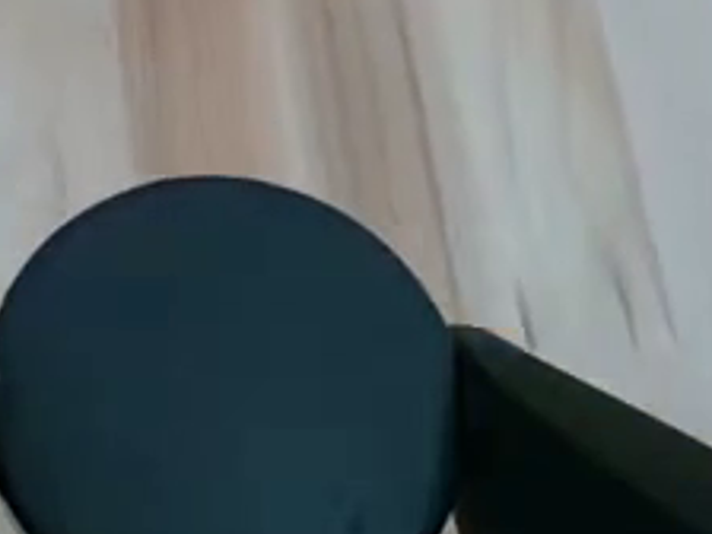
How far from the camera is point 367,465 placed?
95 millimetres

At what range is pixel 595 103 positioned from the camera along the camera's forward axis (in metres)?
0.294

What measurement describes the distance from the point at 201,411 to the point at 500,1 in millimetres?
224

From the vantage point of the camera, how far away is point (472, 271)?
0.273 meters

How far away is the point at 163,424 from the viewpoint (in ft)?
0.301

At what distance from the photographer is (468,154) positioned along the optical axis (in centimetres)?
28.1

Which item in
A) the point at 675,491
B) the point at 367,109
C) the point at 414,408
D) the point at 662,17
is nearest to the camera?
the point at 675,491

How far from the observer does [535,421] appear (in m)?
0.090

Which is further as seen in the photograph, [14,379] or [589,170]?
[589,170]

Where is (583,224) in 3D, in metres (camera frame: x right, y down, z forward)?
(0.056, -0.012, 0.284)

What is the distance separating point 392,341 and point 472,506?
1.6cm

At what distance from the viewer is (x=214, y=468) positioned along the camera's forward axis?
3.59 inches

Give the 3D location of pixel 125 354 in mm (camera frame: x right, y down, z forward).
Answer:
(-21, 8, 94)

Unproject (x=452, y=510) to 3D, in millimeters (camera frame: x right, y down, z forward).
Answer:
(8, 23, 105)

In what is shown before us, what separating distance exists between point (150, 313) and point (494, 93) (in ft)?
0.670

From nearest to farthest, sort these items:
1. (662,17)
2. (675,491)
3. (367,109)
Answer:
(675,491)
(367,109)
(662,17)

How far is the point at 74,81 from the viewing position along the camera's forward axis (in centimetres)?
25.6

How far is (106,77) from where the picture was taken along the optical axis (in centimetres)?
25.9

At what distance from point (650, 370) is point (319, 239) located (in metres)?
0.192

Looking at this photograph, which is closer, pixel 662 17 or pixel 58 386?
pixel 58 386

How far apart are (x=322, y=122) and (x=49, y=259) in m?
0.180

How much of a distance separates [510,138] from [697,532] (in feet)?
0.720

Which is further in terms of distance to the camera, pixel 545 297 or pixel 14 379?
pixel 545 297
